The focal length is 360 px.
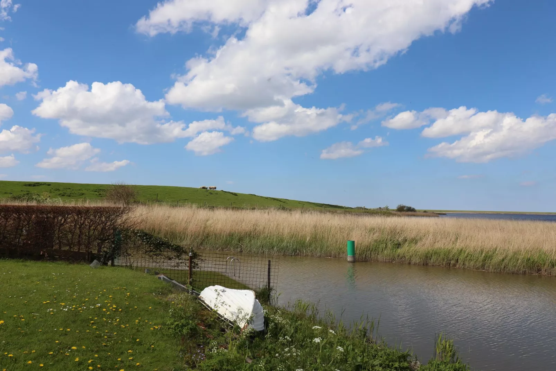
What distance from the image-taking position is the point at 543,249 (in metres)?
13.7

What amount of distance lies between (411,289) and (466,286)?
6.82ft

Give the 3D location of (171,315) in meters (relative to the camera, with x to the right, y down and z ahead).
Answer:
(-1.66, 2.02, 5.59)

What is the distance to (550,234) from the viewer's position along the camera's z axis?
1478cm

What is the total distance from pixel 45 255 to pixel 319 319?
299 inches

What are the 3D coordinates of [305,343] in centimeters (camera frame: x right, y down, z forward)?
(41, 231, 525)

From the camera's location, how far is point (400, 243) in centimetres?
1608

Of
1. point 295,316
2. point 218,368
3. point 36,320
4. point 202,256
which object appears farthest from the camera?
point 202,256

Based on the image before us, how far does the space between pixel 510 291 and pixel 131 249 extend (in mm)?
11457

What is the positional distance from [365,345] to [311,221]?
1228 cm

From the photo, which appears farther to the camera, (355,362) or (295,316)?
(295,316)

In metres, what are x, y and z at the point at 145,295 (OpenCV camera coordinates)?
(-2.44, 2.02, 6.60)

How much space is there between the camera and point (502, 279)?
40.6ft

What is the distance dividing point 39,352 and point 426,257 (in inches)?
551

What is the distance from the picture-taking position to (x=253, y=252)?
53.6ft

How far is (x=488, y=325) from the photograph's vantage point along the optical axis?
7508 millimetres

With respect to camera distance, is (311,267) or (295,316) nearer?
(295,316)

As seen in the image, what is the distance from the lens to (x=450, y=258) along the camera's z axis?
14.5 m

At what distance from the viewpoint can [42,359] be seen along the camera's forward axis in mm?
4145

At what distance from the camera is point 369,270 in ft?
43.0

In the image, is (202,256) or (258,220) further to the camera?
(258,220)

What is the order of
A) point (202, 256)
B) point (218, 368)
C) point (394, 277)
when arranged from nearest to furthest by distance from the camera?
point (218, 368), point (394, 277), point (202, 256)

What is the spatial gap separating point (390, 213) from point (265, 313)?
4101 cm
